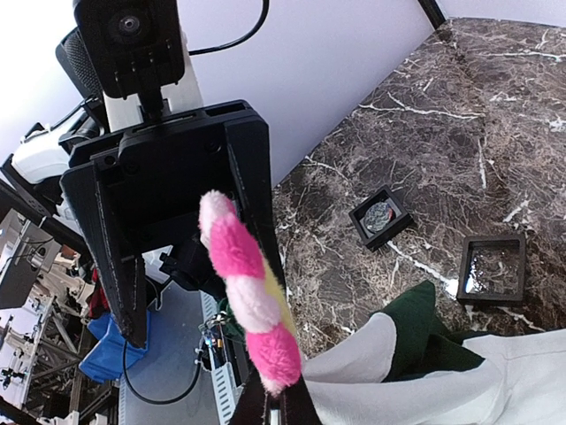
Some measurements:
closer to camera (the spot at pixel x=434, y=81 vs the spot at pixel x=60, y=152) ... spot at pixel x=60, y=152
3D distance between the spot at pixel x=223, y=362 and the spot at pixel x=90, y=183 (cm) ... 42.4
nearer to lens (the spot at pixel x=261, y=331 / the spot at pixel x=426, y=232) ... spot at pixel x=261, y=331
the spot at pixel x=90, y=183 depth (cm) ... 11.2
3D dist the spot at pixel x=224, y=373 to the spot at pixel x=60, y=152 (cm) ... 38.6
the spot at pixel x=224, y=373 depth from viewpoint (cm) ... 42.7
